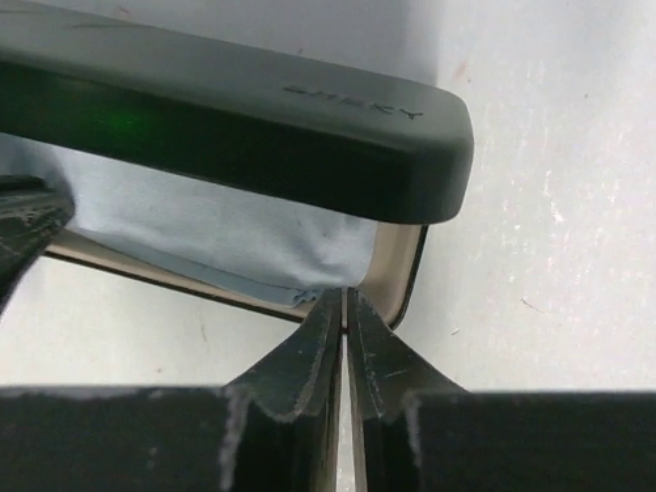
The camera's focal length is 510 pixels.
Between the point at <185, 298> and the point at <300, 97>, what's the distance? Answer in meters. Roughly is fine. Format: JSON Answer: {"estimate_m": 0.13}
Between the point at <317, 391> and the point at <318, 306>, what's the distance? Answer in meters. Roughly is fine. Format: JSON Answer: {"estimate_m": 0.05}
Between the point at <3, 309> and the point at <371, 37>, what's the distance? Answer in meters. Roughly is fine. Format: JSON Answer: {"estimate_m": 0.15}
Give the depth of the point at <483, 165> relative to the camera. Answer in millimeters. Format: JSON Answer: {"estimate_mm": 155}
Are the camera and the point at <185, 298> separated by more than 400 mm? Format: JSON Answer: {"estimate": false}
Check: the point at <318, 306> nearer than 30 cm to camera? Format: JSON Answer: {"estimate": true}
